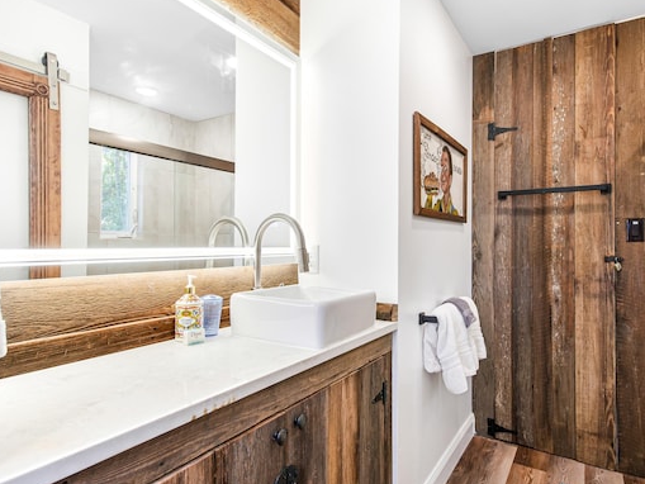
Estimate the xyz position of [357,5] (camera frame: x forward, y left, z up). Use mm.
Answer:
(1657, -147, 979)

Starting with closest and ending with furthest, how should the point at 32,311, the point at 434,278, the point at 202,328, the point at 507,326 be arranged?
the point at 32,311 < the point at 202,328 < the point at 434,278 < the point at 507,326

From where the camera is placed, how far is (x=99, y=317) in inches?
43.1

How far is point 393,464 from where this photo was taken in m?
1.55

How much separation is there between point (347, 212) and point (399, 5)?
821mm

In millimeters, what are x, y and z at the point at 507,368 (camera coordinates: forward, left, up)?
(2377, -1083, -738)

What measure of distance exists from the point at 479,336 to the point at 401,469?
0.73 m

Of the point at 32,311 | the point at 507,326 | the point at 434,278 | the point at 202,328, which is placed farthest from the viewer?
the point at 507,326

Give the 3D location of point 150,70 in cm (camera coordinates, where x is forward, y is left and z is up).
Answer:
(128, 55, 55)

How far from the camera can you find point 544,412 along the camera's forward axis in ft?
7.47

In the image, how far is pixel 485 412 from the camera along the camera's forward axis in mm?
2440

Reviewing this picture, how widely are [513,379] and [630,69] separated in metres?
1.78

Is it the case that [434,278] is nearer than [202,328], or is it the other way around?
[202,328]

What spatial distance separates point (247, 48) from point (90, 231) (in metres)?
0.97

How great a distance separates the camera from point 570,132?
7.25ft

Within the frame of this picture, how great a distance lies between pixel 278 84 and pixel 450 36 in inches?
40.1

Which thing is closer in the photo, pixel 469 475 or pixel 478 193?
pixel 469 475

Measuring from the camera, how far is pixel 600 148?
2.14 metres

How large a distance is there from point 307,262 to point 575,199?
1.64 meters

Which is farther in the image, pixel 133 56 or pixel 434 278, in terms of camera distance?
pixel 434 278

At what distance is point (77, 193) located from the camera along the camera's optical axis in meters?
1.10

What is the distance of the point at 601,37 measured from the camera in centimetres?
214

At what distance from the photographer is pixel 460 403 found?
2.30 m
